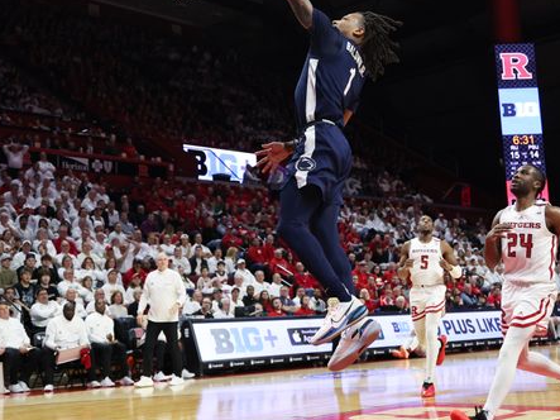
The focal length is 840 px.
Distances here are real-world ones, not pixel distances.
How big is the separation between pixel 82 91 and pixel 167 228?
30.7ft

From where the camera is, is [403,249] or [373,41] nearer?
[373,41]

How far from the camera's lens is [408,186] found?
3146cm

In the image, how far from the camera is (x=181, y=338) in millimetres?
13634

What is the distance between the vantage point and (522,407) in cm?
723

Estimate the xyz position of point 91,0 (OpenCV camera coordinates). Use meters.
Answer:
(-6.44, -7.15, 28.42)

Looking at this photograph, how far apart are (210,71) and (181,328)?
1754cm

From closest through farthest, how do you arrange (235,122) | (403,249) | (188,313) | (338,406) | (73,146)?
(338,406), (403,249), (188,313), (73,146), (235,122)

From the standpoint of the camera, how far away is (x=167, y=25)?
3053 cm

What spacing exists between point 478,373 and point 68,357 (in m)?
5.82

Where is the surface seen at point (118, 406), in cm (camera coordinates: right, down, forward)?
(-170, 207, 903)

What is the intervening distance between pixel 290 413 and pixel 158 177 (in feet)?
47.7

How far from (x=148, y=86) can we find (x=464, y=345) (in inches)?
552

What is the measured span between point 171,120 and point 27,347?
14.6 meters

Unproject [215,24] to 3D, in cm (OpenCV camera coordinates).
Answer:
(-246, -707, 3168)

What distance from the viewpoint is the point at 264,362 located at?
557 inches

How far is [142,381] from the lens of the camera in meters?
12.1

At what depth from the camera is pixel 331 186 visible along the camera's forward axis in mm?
4549

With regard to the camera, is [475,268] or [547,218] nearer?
[547,218]

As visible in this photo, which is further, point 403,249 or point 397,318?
point 397,318

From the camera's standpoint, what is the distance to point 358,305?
4.66 m

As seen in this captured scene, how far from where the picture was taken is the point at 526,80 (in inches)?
895

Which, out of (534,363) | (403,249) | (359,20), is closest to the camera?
(359,20)
